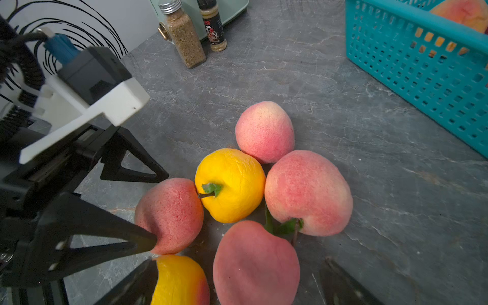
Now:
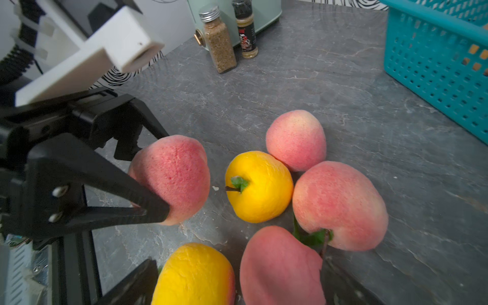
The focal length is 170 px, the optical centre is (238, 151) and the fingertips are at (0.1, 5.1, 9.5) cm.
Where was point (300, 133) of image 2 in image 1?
[266, 125]
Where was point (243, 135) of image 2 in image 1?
[215, 131]
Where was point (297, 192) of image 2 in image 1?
[268, 183]
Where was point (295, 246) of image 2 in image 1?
[264, 239]
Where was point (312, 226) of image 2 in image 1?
[283, 216]
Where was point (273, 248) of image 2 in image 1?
[243, 244]
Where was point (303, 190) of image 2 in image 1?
[273, 181]
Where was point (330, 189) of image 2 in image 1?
[298, 179]
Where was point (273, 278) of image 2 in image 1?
[244, 273]
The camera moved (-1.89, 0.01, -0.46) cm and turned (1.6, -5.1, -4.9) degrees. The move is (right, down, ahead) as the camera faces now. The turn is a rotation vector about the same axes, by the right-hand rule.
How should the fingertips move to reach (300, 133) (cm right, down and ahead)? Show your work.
Match in image 1: (266, 125)
Lens distortion: small
With the camera's turn undone = (266, 125) rotated by (-1.6, 5.1, 4.9) degrees = (284, 133)
Parallax in x = 284 - 300 = -16 px
Pixels from centre = 284 - 238 = 46 px
Depth = (focal length * move right - pixels from centre * move ahead) / parallax = (170 * (-1.89) - 46 * (-0.46)) / (-16) = (-321.3 - (-21.16)) / (-16) = -300.14 / (-16) = 18.8 cm
Right of the camera = (x - centre x) * depth / focal length = (300 - 238) * 18.8 / 170 = 6.9 cm
Down from the camera = (y - centre y) * depth / focal length = (133 - 151) * 18.8 / 170 = -2.0 cm
Offset = (right, down, depth) - fingertips = (6.9, -2.0, 18.8) - (0.1, 5.1, 9.5) = (6.8, -7.1, 9.3) cm
Between the fingers? no
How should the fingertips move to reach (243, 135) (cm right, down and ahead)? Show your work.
Match in image 1: (215, 131)
Lens distortion: small
With the camera's turn undone = (215, 131) rotated by (-1.6, 5.1, 4.9) degrees = (232, 135)
Parallax in x = 232 - 243 = -11 px
Pixels from centre = 232 - 238 = -6 px
Depth = (focal length * move right - pixels from centre * move ahead) / parallax = (170 * (-1.89) - (-6) * (-0.46)) / (-11) = (-321.3 - 2.76) / (-11) = -324.06 / (-11) = 29.5 cm
Right of the camera = (x - centre x) * depth / focal length = (243 - 238) * 29.5 / 170 = 0.9 cm
Down from the camera = (y - centre y) * depth / focal length = (135 - 151) * 29.5 / 170 = -2.8 cm
Offset = (right, down, depth) - fingertips = (0.9, -2.8, 29.5) - (0.1, 5.1, 9.5) = (0.8, -7.9, 20.0) cm
Between the fingers? no
